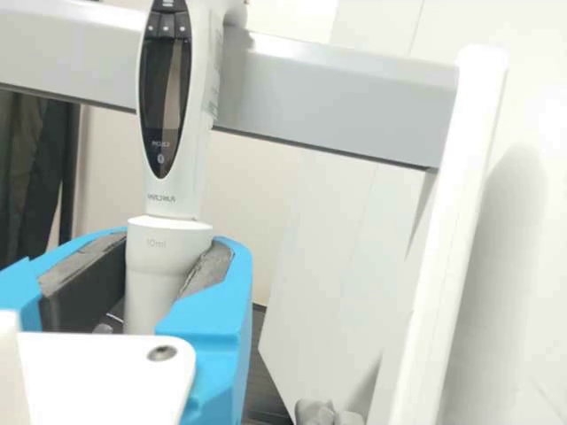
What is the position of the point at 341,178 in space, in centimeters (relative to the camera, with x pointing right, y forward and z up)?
(5.2, 37.0, 3.3)

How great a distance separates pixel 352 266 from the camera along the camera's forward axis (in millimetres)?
330

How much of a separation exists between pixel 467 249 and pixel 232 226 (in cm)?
87.8

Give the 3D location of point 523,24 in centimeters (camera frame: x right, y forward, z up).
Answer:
(13.1, 21.7, 10.5)

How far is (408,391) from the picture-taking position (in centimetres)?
17.7

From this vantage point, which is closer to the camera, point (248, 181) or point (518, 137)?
point (518, 137)

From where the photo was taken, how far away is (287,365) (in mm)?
415

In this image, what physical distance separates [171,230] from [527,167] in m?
0.190

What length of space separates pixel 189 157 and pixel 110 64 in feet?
0.368

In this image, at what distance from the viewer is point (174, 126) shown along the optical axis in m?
0.117

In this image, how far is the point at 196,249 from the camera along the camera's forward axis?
0.387 feet

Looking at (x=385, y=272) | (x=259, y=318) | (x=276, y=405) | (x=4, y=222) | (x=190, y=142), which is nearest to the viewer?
(x=190, y=142)

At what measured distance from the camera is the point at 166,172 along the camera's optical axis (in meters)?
0.119

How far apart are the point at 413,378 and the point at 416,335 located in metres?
0.020

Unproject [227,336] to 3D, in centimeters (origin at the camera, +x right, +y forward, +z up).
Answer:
(-1.2, 7.5, -2.4)

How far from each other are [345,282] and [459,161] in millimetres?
180

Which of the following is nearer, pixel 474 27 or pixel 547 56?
pixel 547 56

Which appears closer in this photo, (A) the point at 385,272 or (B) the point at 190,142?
(B) the point at 190,142

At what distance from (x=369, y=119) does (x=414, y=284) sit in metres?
0.082

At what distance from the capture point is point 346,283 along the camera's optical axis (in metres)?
0.333

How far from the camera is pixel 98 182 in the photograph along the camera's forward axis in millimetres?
1075

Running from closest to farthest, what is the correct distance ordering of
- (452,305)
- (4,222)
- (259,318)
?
(452,305)
(259,318)
(4,222)

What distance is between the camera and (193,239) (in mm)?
117
